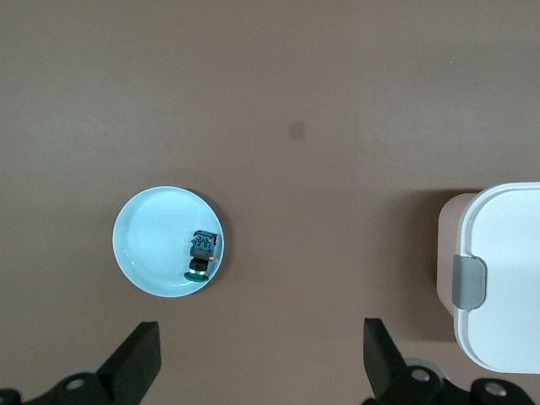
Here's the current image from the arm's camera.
The arm's lateral step to align the jaws with the box at (513, 280) is 28.3 centimeters to the right.
By my estimate, the box at (513, 280) is 40.9 centimeters from the camera.
